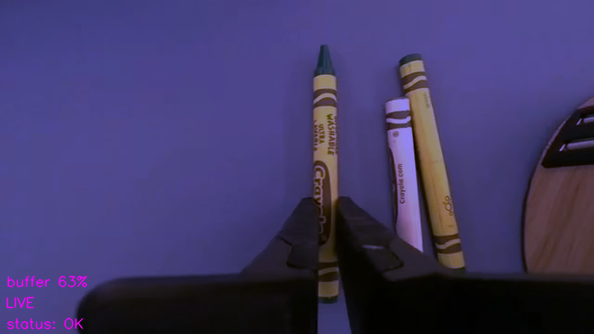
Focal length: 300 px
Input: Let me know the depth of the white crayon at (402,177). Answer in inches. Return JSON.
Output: {"result_in": 4.2}
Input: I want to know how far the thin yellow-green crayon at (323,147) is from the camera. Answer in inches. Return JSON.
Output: {"result_in": 4.1}
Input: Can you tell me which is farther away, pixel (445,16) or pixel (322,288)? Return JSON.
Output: {"result": "pixel (445,16)"}
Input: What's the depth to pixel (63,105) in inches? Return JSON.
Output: {"result_in": 4.3}
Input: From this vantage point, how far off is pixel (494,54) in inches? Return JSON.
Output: {"result_in": 4.8}
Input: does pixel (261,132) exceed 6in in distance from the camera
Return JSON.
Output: {"result": false}
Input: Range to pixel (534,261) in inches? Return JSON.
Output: {"result_in": 4.2}
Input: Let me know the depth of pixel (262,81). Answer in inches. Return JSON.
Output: {"result_in": 4.5}
